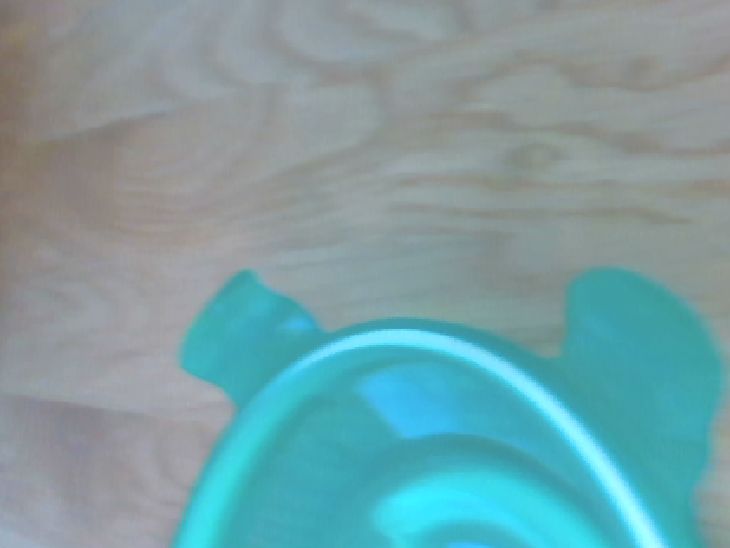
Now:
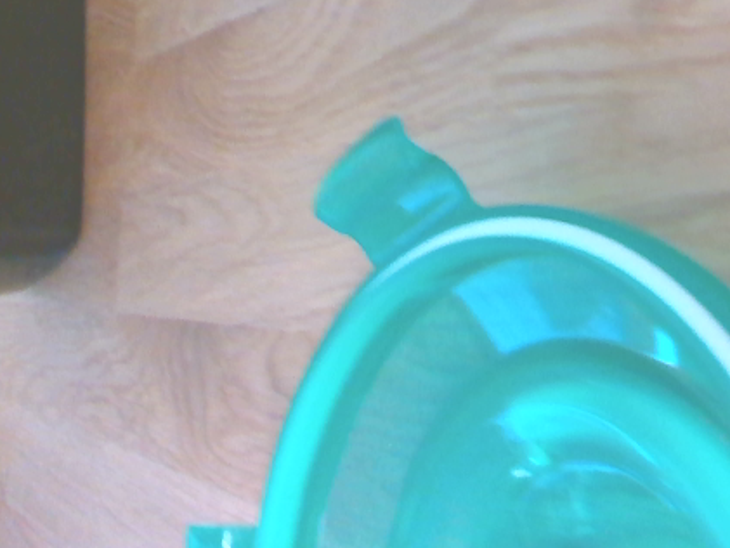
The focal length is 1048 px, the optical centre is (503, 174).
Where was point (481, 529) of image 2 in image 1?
out of view
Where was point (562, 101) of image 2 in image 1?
[442, 233]
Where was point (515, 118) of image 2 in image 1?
[401, 243]
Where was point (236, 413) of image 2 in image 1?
[124, 496]
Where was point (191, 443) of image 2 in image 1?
[76, 522]
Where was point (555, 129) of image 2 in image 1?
[436, 256]
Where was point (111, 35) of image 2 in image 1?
out of view
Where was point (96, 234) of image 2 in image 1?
out of view
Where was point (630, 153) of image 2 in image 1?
[499, 284]
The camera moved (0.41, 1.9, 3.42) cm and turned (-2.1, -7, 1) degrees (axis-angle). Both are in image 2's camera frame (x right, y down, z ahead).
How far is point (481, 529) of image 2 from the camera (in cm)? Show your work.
Match in image 1: out of view, so can't triangulate
Depth by eye: about 21.3 cm
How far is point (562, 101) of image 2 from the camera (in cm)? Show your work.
Match in image 1: (442, 233)
Lens distortion: small
With the camera's turn undone = (442, 233) rotated by (2.1, 7, -1) degrees = (571, 194)
Parallax in y = 194 - 101 = 93 px
Pixels from centre = 194 - 174 = 20 px
Depth = (focal length * move down - pixels from centre * move ahead) / parallax = (1048 * 1.9 - 20 * 3.42) / 93 = (1991.2 - 68.4) / 93 = 1922.8 / 93 = 20.7 cm
